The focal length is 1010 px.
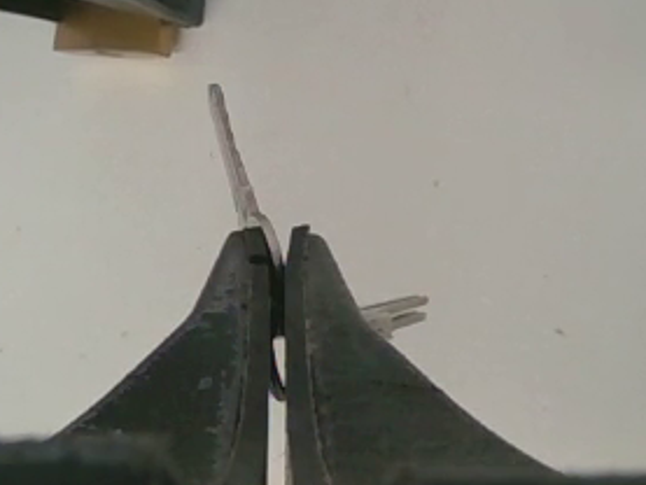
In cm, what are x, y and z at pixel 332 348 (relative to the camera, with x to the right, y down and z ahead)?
(0.1, 1.0, 9.9)

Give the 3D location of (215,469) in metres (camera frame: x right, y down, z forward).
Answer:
(-0.007, 0.015, 0.070)

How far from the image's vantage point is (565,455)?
308 millimetres

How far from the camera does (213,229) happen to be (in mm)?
375

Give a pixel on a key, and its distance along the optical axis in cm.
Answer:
(234, 150), 36.4 cm

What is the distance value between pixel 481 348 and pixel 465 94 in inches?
3.16

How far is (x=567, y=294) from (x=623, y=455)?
48 millimetres

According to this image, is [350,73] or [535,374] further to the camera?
[350,73]

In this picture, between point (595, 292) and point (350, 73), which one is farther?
point (350, 73)

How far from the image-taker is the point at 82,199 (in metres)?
0.41

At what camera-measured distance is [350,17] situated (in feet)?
1.13

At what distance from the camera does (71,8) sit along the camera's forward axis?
1.279 feet

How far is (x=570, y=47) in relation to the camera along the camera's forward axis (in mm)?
304

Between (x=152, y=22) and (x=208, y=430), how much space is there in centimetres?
31.1

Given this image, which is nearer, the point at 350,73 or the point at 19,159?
the point at 350,73

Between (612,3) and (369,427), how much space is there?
247mm

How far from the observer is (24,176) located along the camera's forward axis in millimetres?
427

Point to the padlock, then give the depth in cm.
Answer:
(117,33), 38.0 cm

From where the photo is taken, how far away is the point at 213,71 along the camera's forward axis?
0.37 meters
